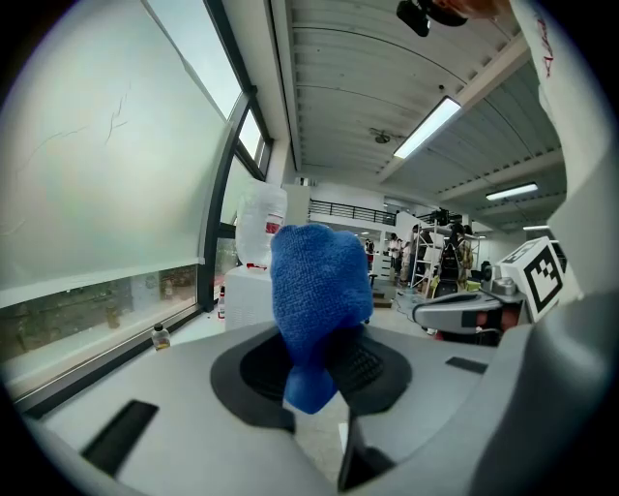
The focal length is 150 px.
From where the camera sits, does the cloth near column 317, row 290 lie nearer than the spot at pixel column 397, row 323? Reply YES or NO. YES
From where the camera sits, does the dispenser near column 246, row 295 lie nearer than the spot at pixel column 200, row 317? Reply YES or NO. YES
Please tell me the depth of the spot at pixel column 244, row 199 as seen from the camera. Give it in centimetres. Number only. 68.8
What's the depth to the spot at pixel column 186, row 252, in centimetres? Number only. 85.9
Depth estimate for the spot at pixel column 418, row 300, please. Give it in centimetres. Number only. 272.3
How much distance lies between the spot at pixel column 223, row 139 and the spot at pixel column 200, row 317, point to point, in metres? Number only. 1.471
